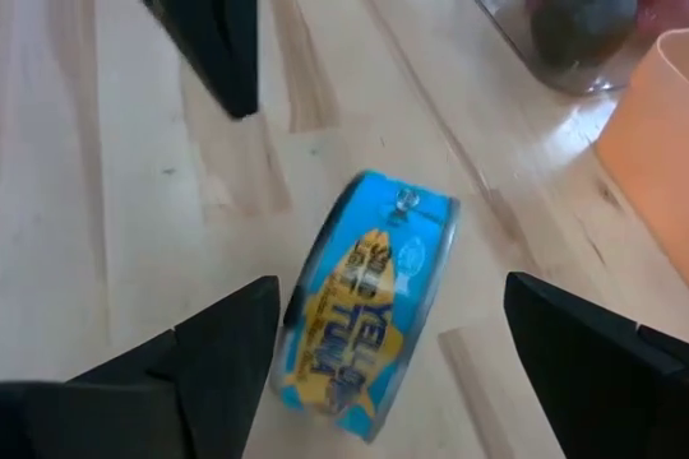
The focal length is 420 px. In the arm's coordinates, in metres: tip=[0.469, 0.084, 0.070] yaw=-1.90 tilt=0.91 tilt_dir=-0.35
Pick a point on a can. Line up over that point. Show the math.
Can: pixel (365, 306)
Where the gripper would land: (403, 296)
Offset right in the picture ≈ -0.010 m
Offset up in the picture ≈ -0.005 m
Picture right, in the arm's axes = (cos(yaw), sin(yaw)) = (cos(-1.90), sin(-1.90)) = (-0.323, -0.946)
Picture up, in the arm's axes = (-sin(yaw), cos(yaw)) = (0.946, -0.323)
Move = offset right × picture right + offset up × picture up = -0.010 × (-0.323, -0.946) + (-0.005) × (0.946, -0.323) = (-0.001, 0.011) m
Goal = tip + move = (0.469, 0.084) + (-0.001, 0.011) = (0.468, 0.095) m
Distance to move = √((-0.001)² + 0.011²) = 0.011 m
Lined up to begin with (within 0.02 m)? 0.011 < 0.02, so yes
